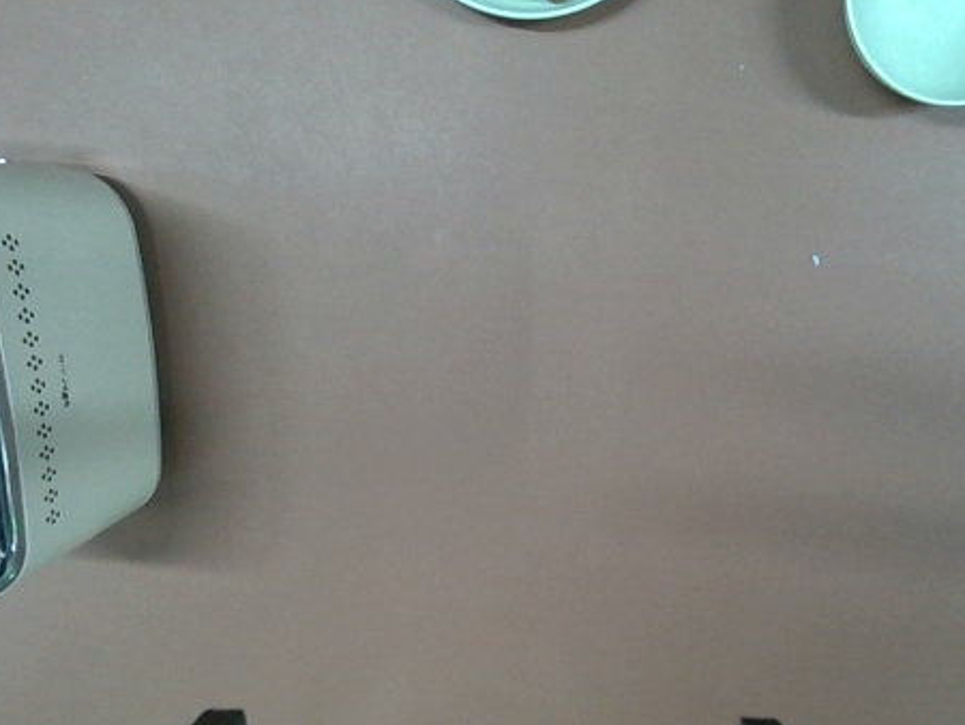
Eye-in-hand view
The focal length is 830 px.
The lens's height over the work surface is 585 mm.
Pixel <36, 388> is 146 mm above the work surface.
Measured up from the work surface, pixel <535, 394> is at 0 mm.
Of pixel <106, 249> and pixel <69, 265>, pixel <69, 265> is higher.
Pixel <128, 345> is 50 mm above the work surface.
